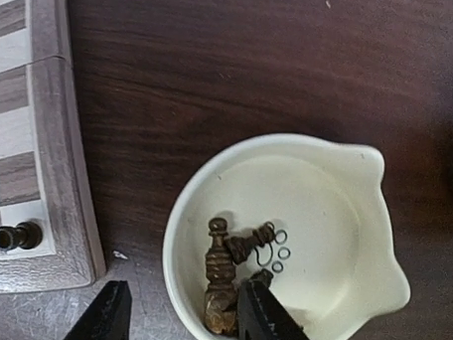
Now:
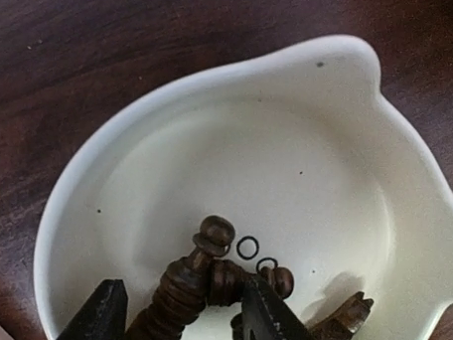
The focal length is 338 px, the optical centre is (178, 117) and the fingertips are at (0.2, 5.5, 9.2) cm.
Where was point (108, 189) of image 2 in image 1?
[232, 169]
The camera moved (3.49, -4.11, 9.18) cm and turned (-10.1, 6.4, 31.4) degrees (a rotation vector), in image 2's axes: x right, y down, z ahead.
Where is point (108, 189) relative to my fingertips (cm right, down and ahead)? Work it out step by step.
Same point in image 1: (232, 169)
Lens distortion: small
Corrected for the turn = (232, 169) rotated by (10.1, -6.4, -31.4) degrees = (198, 87)
Shift in y = 87 − 189 = -102 px
Pixels from centre = 87 − 117 = -30 px
Depth = (focal length × move down − pixels from centre × move ahead) ÷ shift = (338 × (-4.11) − (-30) × 9.18) ÷ (-102) = (-1389.18 − (-275.4)) ÷ (-102) = -1113.78 ÷ (-102) = 10.9 cm
Right of the camera = (x − centre x) × depth ÷ focal length = (108 − 178) × 10.9 ÷ 338 = -2.3 cm
Down from the camera = (y − centre y) × depth ÷ focal length = (189 − 117) × 10.9 ÷ 338 = 2.3 cm
Offset = (right, down, depth) − fingertips = (-2.3, 2.3, 10.9) − (0.2, 5.5, 9.2) = (-2.5, -3.2, 1.7) cm
If I closed now, would that point be between the fingertips? no
